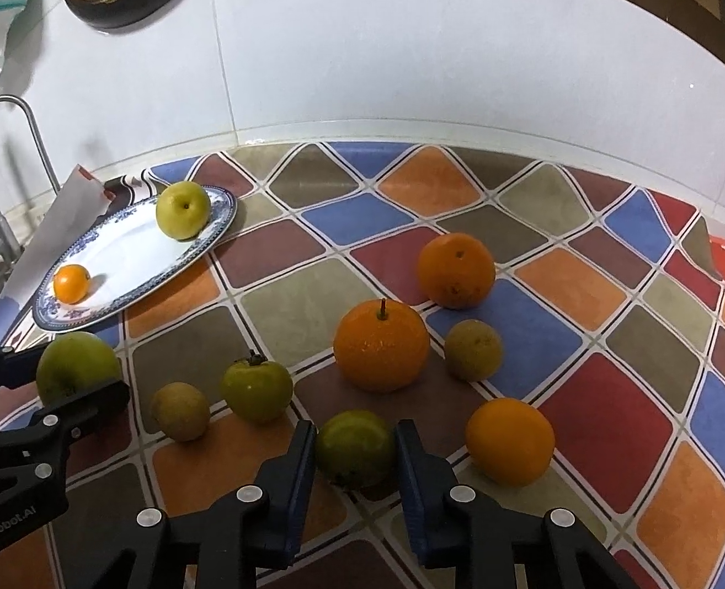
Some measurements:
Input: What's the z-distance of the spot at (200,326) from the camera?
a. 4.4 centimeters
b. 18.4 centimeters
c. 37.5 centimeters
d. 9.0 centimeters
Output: b.
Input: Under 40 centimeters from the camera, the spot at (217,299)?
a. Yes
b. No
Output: a.
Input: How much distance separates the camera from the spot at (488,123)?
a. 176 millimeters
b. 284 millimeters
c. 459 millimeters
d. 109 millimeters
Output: b.
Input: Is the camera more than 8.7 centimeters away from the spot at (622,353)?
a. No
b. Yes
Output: b.
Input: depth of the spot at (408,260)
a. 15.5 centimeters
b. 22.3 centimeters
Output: b.
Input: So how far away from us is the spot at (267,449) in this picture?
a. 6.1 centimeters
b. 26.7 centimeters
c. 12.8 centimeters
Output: c.
